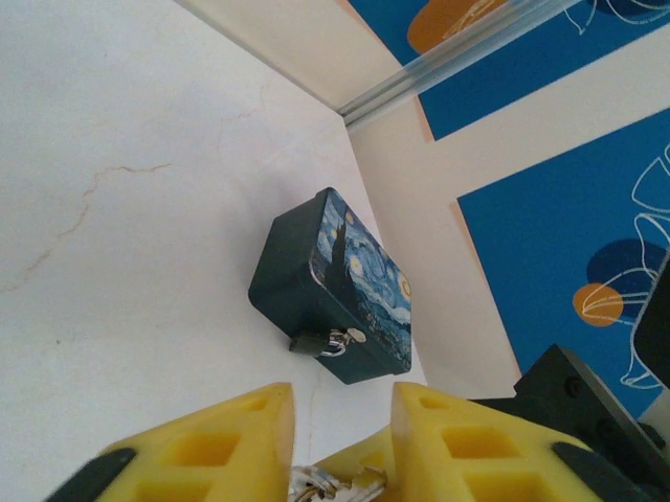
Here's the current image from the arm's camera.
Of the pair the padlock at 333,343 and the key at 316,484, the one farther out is the padlock.
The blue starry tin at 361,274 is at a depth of 40.8 centimeters.
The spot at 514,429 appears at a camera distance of 6.8 centimeters.
